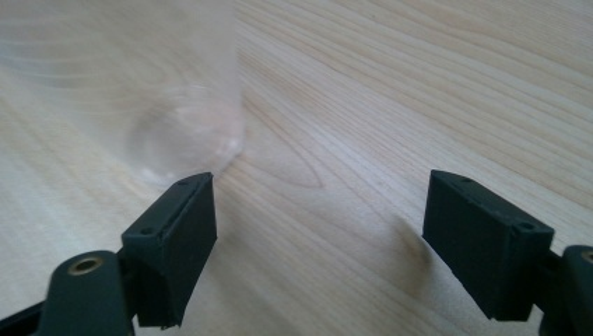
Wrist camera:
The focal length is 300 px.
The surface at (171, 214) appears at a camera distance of 0.067 meters.
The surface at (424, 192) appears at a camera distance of 0.116 meters.
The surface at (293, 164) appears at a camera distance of 0.121 meters.
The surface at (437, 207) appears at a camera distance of 0.085 meters.
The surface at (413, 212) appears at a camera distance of 0.112 meters.
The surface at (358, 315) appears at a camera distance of 0.095 meters.
